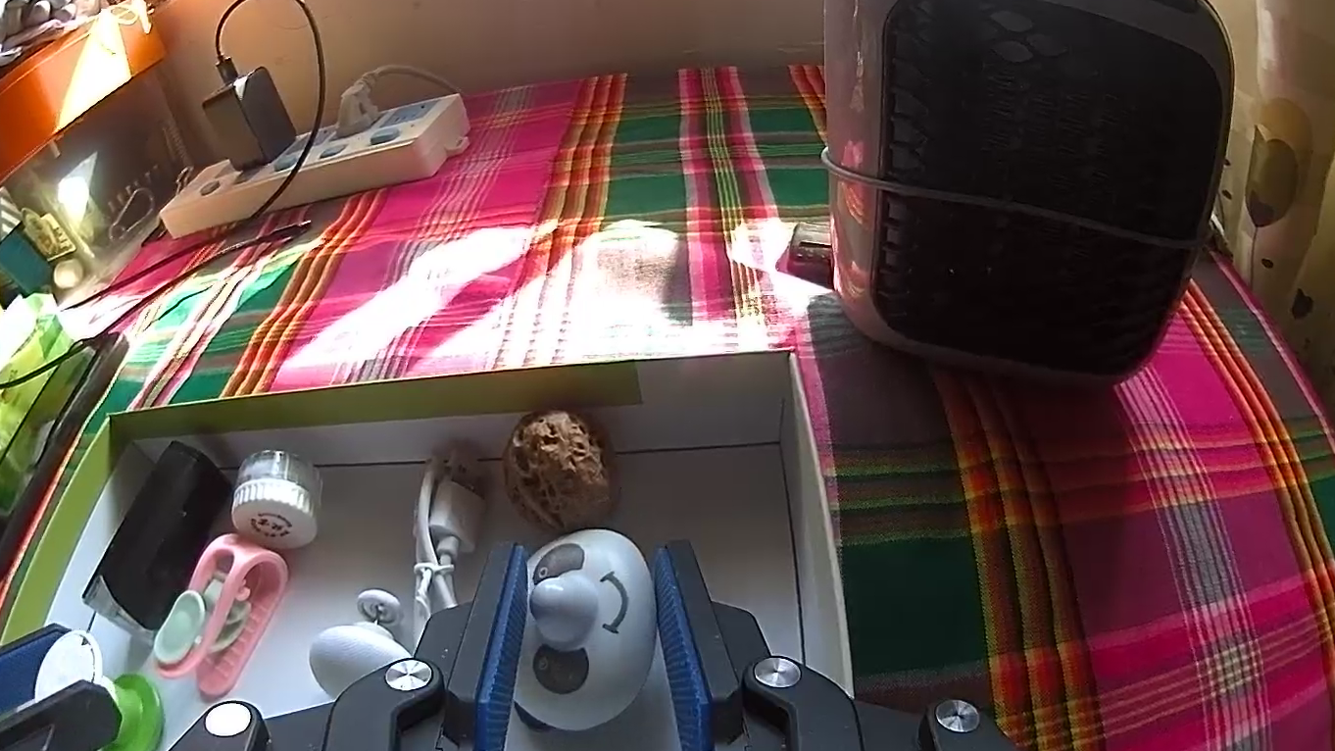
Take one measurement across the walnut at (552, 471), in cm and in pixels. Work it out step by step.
Actual span: about 2.6 cm
Endpoints: (504, 477), (612, 465)
Span in pixels = sqrt((612 - 504)^2 + (477 - 465)^2) = 109 px
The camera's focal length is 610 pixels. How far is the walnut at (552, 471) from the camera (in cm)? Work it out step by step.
Distance = focal length * actual span / span in pixels = 610 * 2.6 / 109 = 14.6 cm
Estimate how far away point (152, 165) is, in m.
0.444
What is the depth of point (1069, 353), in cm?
12.9
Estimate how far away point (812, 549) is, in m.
0.115
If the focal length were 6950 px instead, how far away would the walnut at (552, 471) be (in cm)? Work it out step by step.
Distance = focal length * actual span / span in pixels = 6950 * 2.6 / 109 = 165.8 cm
